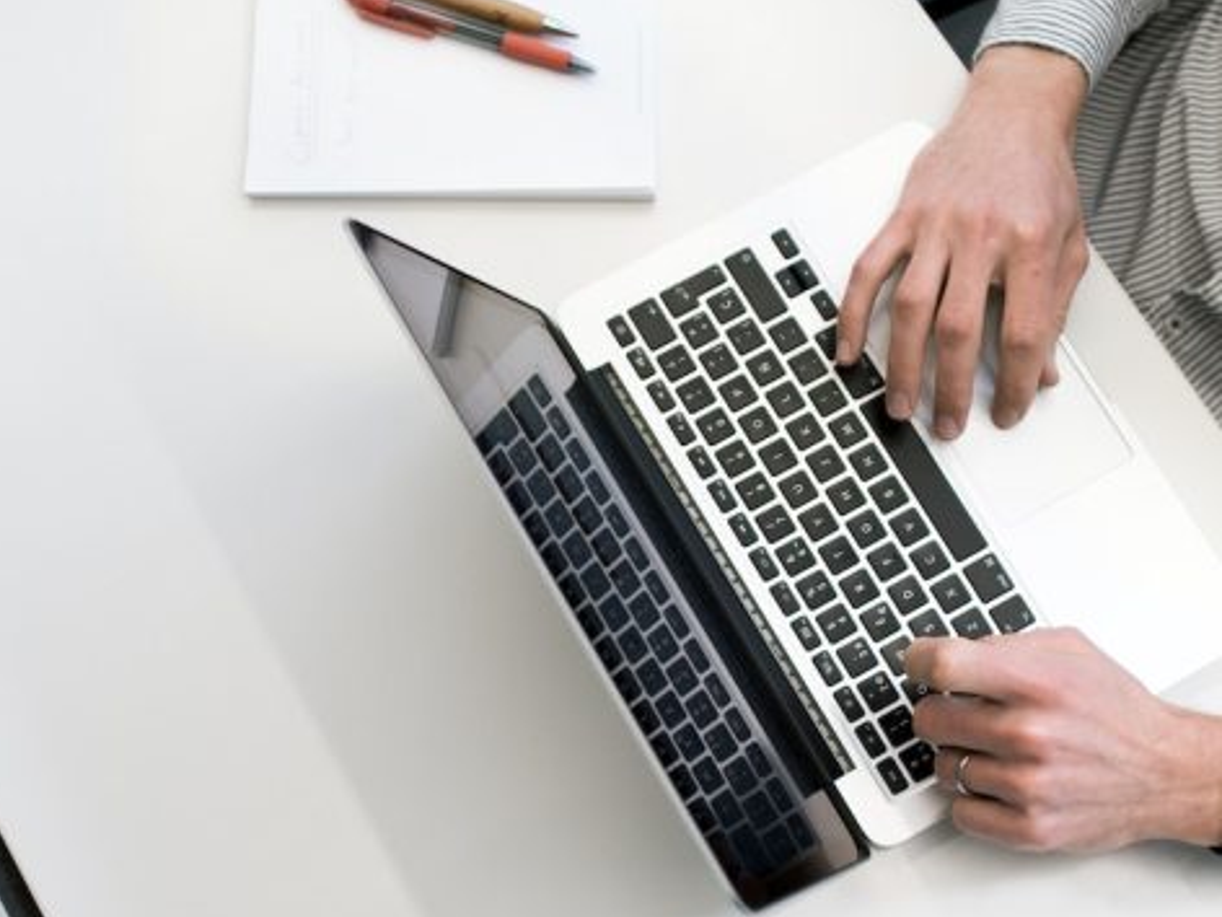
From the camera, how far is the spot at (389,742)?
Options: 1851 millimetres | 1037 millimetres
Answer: 1037 millimetres
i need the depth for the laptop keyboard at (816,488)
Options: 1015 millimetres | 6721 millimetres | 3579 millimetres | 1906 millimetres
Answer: 1015 millimetres
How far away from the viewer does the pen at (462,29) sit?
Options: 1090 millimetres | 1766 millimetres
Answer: 1090 millimetres
